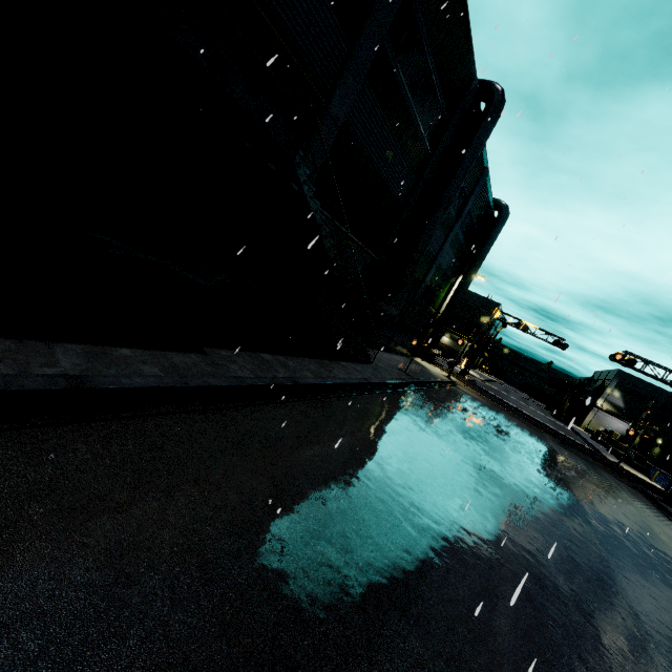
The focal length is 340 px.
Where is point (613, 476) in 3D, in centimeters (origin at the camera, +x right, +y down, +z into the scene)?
(2145, 1083, 2595)

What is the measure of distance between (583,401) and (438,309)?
6889cm

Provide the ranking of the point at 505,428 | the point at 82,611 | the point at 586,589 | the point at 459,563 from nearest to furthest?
the point at 82,611 < the point at 459,563 < the point at 586,589 < the point at 505,428

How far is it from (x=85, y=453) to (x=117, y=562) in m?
1.46

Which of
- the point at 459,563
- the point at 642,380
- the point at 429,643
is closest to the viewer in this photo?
the point at 429,643

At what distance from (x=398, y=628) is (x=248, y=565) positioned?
72.0 inches

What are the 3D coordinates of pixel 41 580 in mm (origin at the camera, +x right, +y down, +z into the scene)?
(-2255, 1869, 2572)

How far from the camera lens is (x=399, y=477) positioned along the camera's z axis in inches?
287

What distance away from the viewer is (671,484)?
31.5 meters

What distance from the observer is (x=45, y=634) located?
2.30 meters

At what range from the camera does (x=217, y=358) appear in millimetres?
7750

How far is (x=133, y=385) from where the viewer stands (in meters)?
5.05

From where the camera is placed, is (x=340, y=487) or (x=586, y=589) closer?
(x=340, y=487)

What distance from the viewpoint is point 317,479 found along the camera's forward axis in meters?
5.68

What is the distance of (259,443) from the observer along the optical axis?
19.1 feet

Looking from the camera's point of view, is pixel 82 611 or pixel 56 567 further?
pixel 56 567

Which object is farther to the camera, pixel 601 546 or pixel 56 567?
pixel 601 546

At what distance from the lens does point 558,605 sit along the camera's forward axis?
5.71 metres

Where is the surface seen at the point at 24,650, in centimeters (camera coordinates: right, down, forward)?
(-203, 205, 219)

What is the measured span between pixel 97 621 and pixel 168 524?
40.8 inches

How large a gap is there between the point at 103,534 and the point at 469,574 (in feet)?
16.9

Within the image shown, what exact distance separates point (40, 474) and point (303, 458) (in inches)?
146

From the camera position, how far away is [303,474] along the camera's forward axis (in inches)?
221
